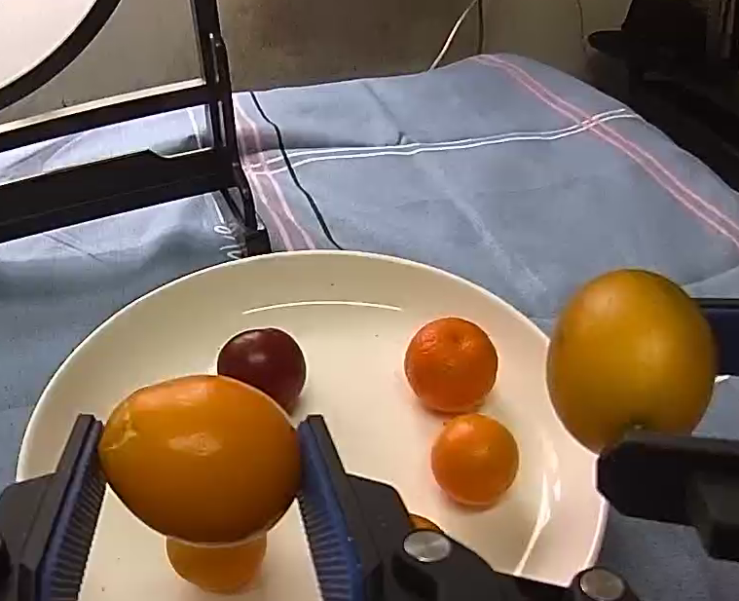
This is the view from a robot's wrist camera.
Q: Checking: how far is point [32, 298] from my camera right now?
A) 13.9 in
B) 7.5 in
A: A
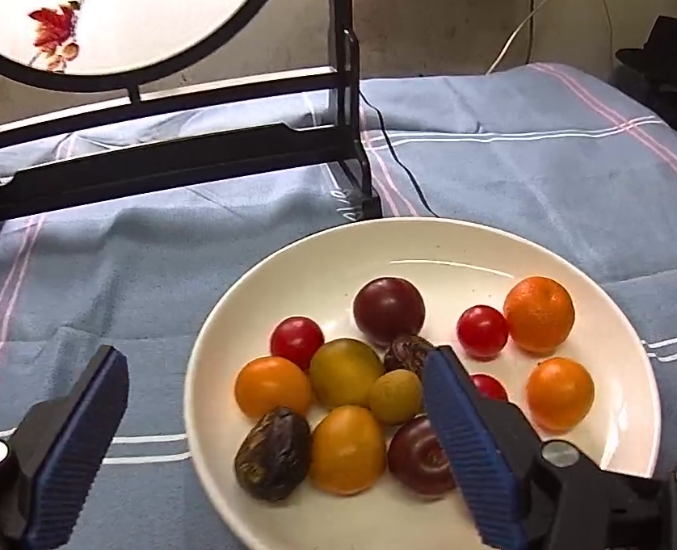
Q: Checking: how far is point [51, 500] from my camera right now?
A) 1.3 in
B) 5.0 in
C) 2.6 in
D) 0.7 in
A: C
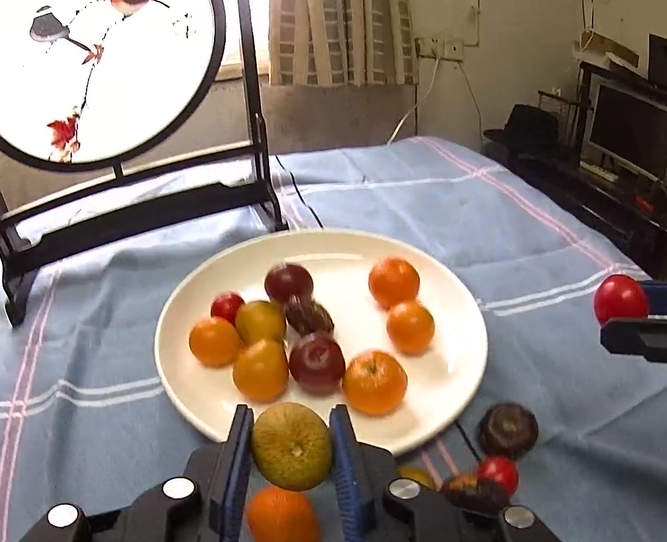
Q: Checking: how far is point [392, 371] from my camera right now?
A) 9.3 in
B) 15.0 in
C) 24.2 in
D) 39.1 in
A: A
